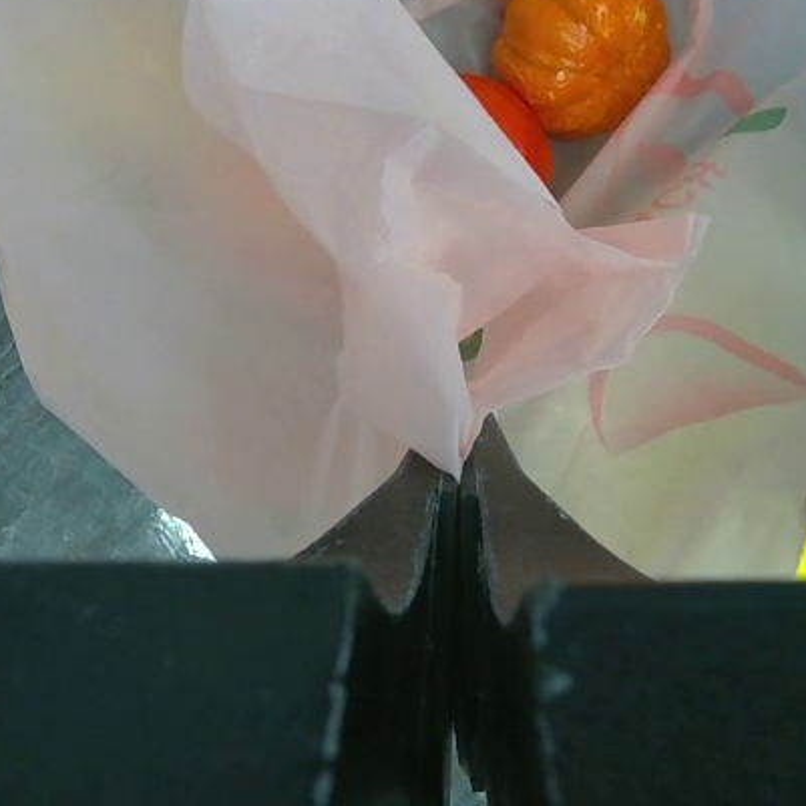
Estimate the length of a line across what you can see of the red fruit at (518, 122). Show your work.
Actual span: about 4.8 cm
Endpoints: (483, 77), (554, 167)
Apparent span = sqrt((554 - 483)^2 + (167 - 77)^2) = 115 px
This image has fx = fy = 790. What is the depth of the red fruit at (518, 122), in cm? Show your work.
Depth = focal length * actual span / apparent span = 790 * 4.8 / 115 = 33.0 cm
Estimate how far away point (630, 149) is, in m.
0.350
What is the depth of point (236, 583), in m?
0.034
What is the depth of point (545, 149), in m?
0.335
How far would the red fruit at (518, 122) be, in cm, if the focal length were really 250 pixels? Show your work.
Depth = focal length * actual span / apparent span = 250 * 4.8 / 115 = 10.4 cm
